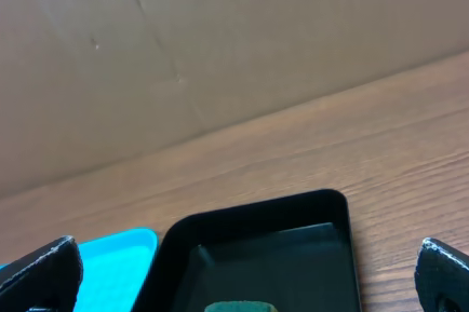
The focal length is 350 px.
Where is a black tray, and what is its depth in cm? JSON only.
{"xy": [263, 252], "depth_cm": 34.9}
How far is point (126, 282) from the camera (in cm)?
38.2
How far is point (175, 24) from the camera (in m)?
0.559
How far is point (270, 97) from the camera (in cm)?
62.1
